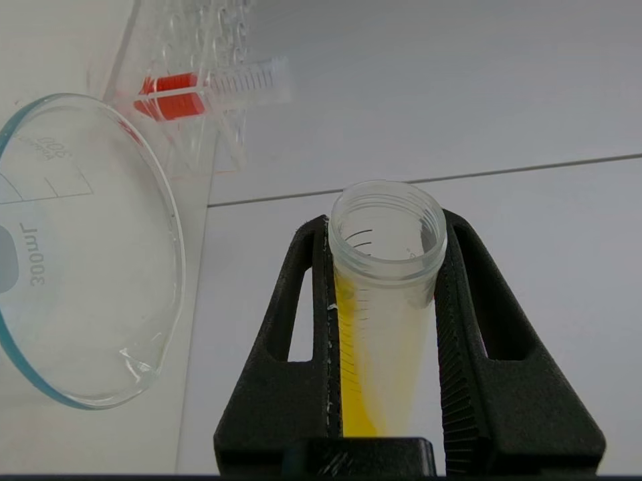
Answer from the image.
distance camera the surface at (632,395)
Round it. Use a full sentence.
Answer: The z-distance from the camera to the surface at (632,395) is 0.30 m.
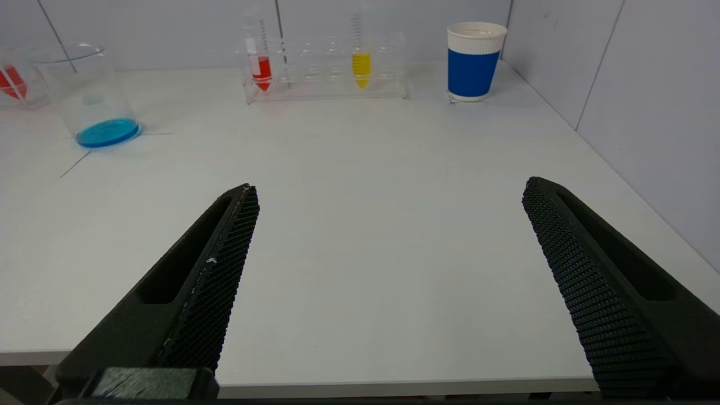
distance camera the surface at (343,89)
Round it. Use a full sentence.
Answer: The z-distance from the camera to the surface at (343,89) is 0.55 m.
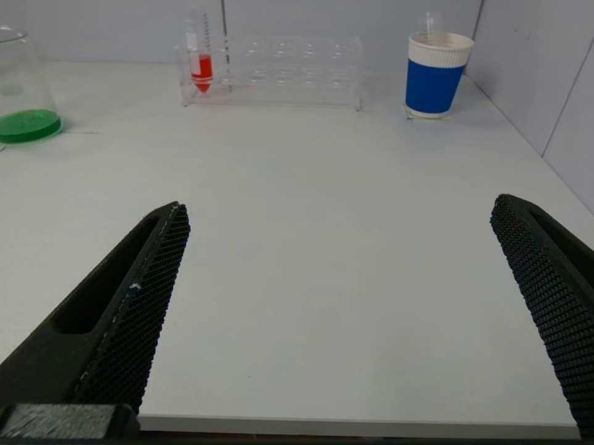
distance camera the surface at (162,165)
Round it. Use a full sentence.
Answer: The z-distance from the camera to the surface at (162,165) is 0.42 m.
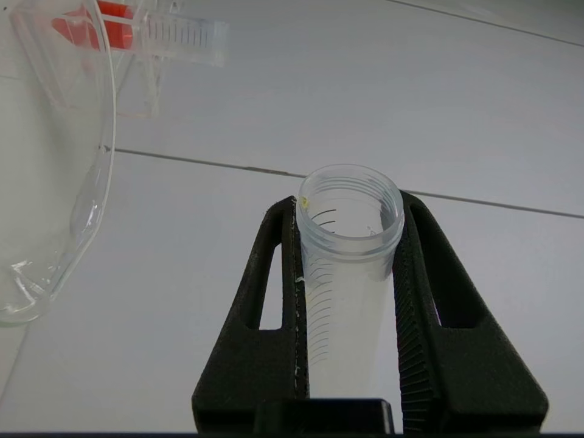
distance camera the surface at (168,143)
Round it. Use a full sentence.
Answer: The z-distance from the camera to the surface at (168,143) is 0.42 m.
